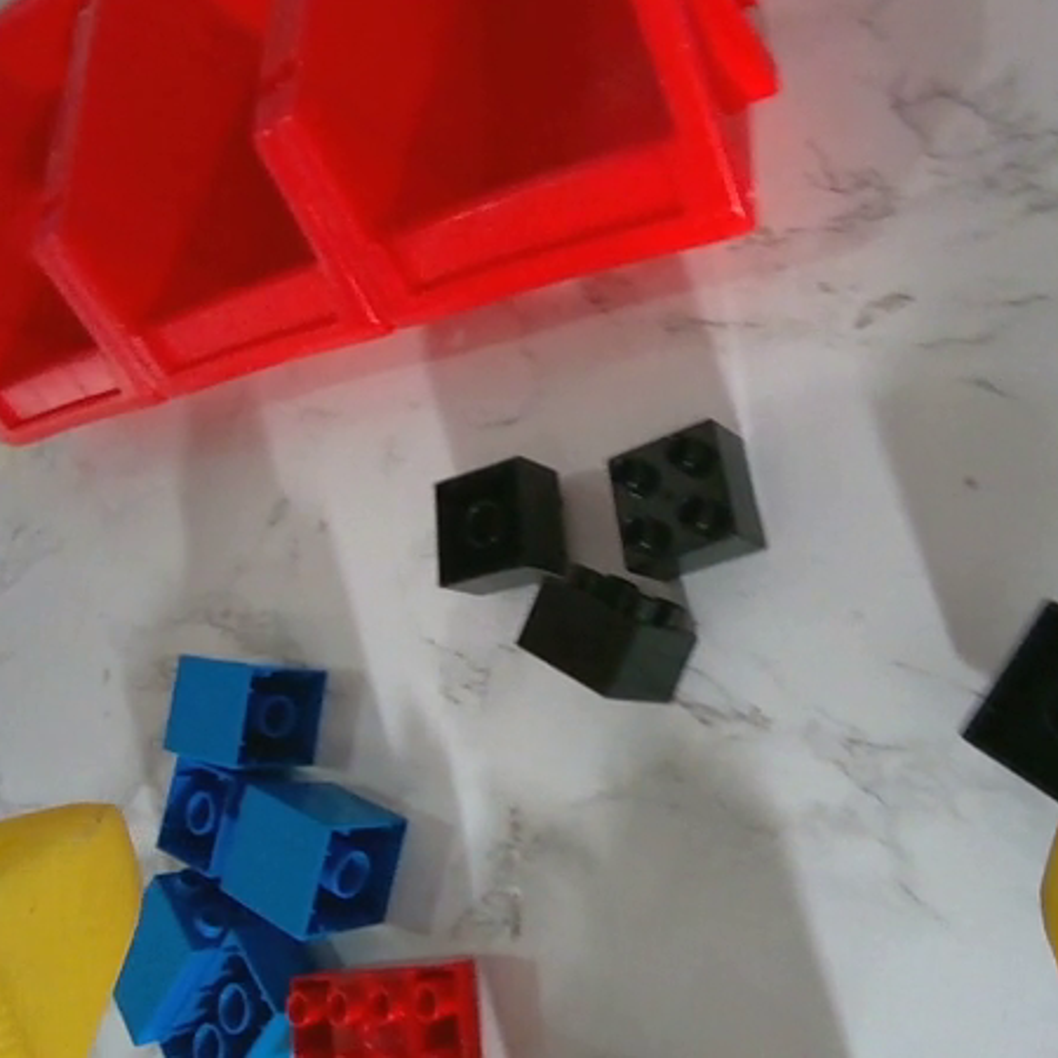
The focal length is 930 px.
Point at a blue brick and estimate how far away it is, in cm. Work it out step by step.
Location: (238, 715)
Endpoints: (173, 708), (317, 723)
Span in the image = sqrt((317 - 173)^2 + (723 - 708)^2) = 145 px
True span: about 4.7 cm
Distance from the camera = focal length * true span / span in the image = 930 * 4.7 / 145 = 30.1 cm
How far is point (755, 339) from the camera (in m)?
0.248
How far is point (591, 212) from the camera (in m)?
0.240
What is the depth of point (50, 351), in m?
0.421
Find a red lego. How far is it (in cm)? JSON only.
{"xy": [389, 1012], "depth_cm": 23.9}
